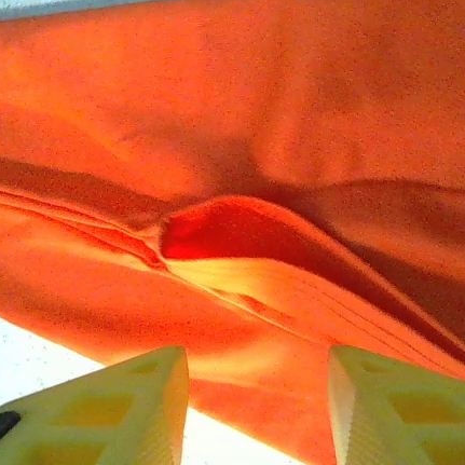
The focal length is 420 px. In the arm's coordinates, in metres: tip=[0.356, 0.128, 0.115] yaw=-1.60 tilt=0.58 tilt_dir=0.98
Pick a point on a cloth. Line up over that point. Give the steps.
Cloth: pixel (260, 176)
Where the gripper would land: (359, 267)
Gap right in the image ≈ -0.049 m
Gap up in the image ≈ 0.034 m
Image right, in the arm's axes = (cos(yaw), sin(yaw)) = (cos(-1.60), sin(-1.60)) = (-0.029, -1.000)
Image up, in the arm's axes = (-sin(yaw), cos(yaw)) = (1.000, -0.029)
Move = gap right × image right + gap up × image up = -0.049 × (-0.029, -1.000) + 0.034 × (1.000, -0.029) = (0.035, 0.048) m
Target = tip + move = (0.356, 0.128) + (0.035, 0.048) = (0.391, 0.176) m
Length of the move = √(0.035² + 0.048²) = 0.059 m
Lined up to begin with (within 0.02 m)? 0.059 ≥ 0.02, so no
